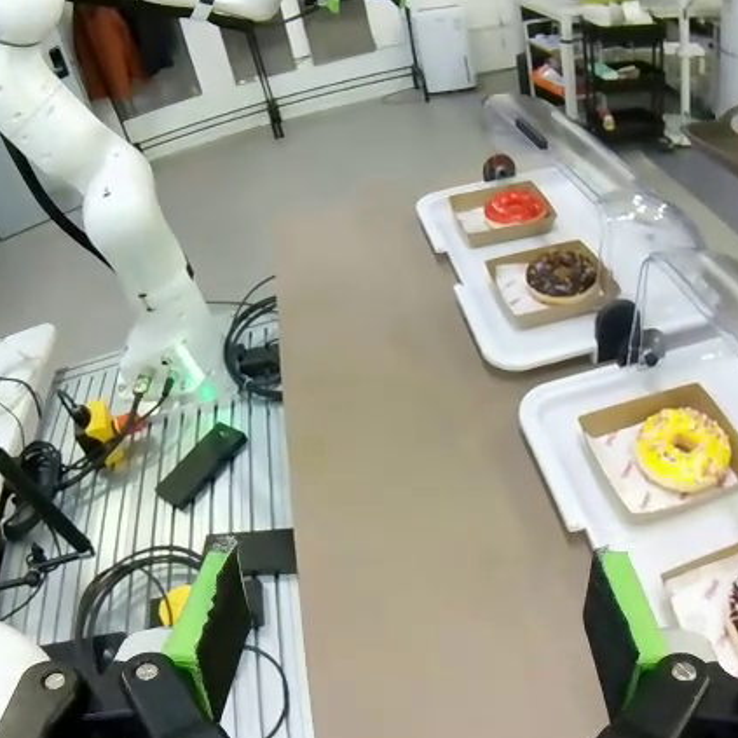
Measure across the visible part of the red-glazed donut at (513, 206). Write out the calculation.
True size ≈ 9.1 cm
Edges: (485, 206), (545, 206)
Apparent size = 545 − 485 = 60 px
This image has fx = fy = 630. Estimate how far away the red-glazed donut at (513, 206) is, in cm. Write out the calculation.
Depth = focal length × true size / apparent size = 630 × 9.1 / 60 = 95.5 cm
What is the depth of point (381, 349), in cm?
80.2
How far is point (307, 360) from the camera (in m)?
0.814
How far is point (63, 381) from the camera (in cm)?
114.3
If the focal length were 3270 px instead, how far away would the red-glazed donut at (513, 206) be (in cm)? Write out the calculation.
Depth = focal length × true size / apparent size = 3270 × 9.1 / 60 = 495.9 cm
